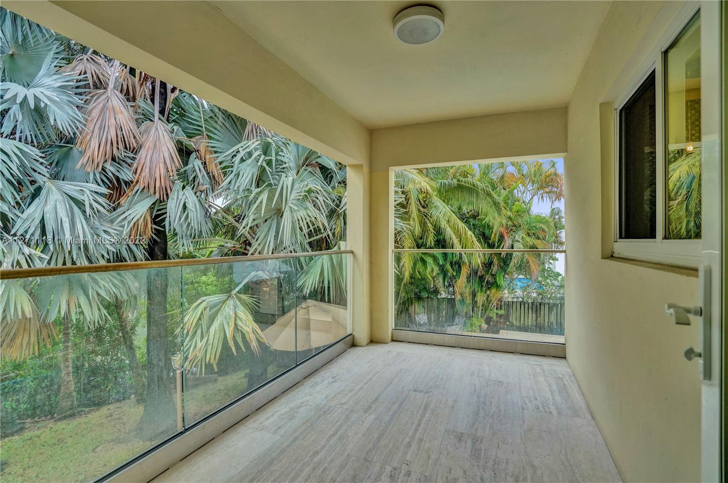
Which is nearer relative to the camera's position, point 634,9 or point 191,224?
point 634,9

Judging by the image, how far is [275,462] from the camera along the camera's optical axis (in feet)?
5.84

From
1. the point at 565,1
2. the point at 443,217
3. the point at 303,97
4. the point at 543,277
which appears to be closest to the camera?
the point at 565,1

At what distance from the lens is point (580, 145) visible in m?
2.64

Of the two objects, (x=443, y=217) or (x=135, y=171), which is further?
(x=443, y=217)

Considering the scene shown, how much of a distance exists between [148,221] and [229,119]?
1.91 meters

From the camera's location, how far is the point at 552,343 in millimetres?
3516

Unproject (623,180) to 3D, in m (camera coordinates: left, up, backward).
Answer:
(-1.51, 0.36, -1.89)

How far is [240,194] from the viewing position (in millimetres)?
4922

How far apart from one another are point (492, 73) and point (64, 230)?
15.3 feet

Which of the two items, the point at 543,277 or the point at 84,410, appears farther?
the point at 543,277

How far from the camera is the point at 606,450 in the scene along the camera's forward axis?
188 cm

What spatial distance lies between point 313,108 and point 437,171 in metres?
4.63

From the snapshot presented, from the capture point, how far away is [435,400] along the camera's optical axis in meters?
2.50

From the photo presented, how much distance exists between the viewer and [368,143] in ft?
13.1

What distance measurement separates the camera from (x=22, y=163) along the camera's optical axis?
3527 millimetres

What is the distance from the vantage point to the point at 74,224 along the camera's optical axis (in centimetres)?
368

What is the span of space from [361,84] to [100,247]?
3.64 m

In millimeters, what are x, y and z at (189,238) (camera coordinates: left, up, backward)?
(2534, 40, -4699)

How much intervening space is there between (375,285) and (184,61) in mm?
2999

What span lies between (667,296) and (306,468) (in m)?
1.82

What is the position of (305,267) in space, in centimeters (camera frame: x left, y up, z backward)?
(55, -25, -307)

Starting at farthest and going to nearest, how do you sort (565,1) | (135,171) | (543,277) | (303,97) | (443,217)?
(443,217)
(135,171)
(543,277)
(303,97)
(565,1)
